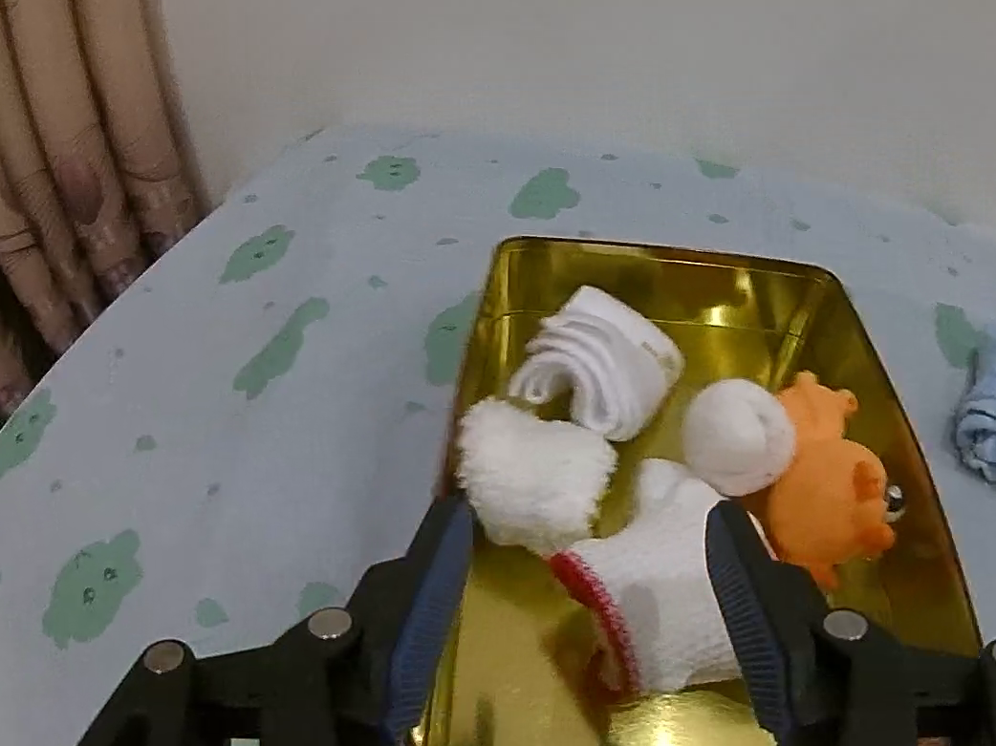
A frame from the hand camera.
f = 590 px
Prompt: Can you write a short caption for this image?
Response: A gripper reaches over a golden tray of soft white items and an orange toy.

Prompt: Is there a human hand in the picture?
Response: Yes, at the upper left.

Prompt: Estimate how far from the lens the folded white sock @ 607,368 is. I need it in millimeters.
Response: 224 mm

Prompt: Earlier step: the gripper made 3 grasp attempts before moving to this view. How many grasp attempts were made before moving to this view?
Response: 3 attempts

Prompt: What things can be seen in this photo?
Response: A shiny gold tray, several white fabric items, a white ball-shaped item, an orange toy, a patterned cloth, a bit of blue fabric, a hand and two black gripper fingers.

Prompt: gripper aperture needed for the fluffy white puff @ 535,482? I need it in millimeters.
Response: 50 mm

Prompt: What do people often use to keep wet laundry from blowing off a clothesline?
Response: Clothespins

